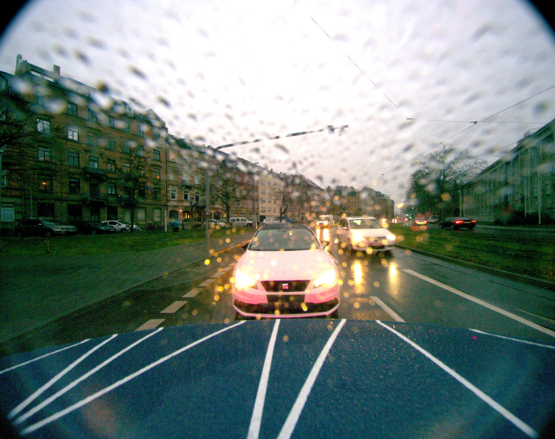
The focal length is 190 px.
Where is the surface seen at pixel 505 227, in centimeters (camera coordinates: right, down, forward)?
(2556, 63, 2198)

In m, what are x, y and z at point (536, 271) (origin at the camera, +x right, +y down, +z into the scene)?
(7.10, 1.36, 5.36)

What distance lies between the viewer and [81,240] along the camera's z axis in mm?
14581

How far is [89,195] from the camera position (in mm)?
26950

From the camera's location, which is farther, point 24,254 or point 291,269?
point 24,254

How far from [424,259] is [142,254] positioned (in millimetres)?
12240

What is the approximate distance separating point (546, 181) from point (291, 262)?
4153cm

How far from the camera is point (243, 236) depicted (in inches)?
737

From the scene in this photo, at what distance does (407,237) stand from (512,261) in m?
8.13

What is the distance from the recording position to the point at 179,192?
125 feet

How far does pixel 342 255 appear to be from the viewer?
873cm

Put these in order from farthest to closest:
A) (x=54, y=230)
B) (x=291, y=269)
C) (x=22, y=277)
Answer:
1. (x=54, y=230)
2. (x=22, y=277)
3. (x=291, y=269)

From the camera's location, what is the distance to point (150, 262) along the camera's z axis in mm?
7801

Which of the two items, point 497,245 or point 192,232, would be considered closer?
point 497,245

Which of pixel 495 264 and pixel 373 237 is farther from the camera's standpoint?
pixel 373 237

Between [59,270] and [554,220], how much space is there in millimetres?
43408

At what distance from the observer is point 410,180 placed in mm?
49155

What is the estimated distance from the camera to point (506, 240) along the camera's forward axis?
12263 mm

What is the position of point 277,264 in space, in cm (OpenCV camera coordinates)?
(-2, 74, 334)

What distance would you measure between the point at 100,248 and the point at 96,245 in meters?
1.96

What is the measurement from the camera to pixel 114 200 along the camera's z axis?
29.7 m

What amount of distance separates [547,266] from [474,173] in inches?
1915

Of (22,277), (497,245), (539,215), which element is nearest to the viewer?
(22,277)
